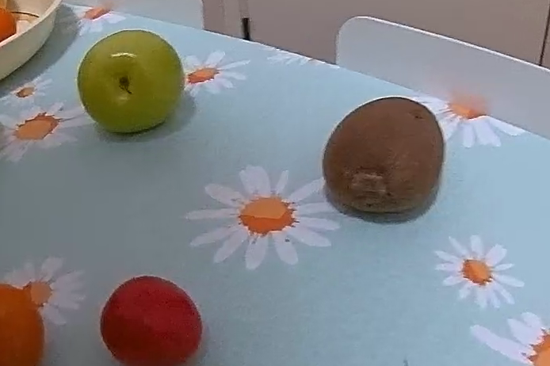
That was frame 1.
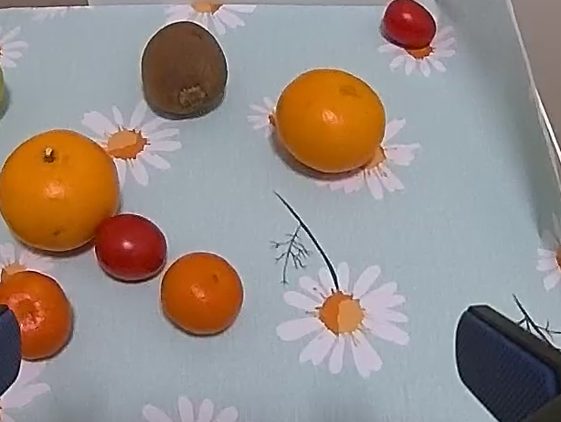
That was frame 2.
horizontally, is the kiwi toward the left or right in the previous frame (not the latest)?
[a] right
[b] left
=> [a] right
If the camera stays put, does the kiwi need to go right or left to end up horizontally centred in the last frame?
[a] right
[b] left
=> [a] right
